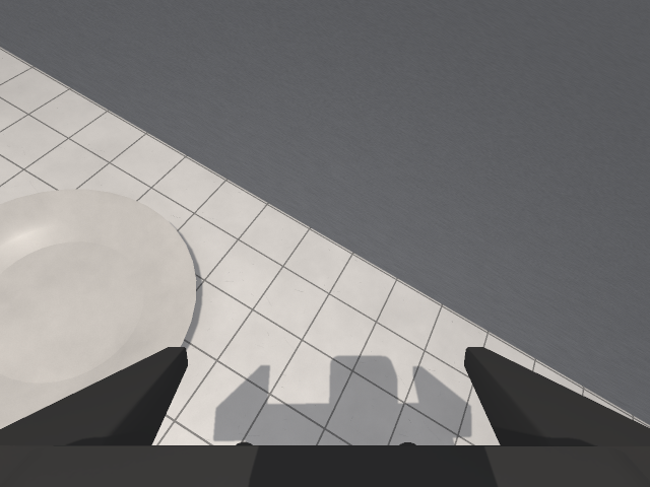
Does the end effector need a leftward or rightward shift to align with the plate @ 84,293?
Left.

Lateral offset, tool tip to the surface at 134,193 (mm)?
211 millimetres left.

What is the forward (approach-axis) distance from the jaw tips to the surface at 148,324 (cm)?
18.2 centimetres.

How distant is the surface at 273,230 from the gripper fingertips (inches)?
11.6 inches.

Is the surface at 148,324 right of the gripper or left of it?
Left.

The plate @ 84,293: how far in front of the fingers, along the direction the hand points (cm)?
19.5 centimetres.

